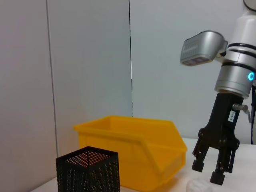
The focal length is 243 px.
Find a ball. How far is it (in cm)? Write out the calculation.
Location: (198, 186)
Edges: (187, 184), (209, 184)
Span in the image = 209 - 187 = 22 px
Real span: about 3.9 cm
Depth = focal length * real span / span in the image = 243 * 3.9 / 22 = 43.1 cm
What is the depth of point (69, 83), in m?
0.615
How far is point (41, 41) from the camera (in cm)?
53.4
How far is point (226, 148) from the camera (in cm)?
44.3
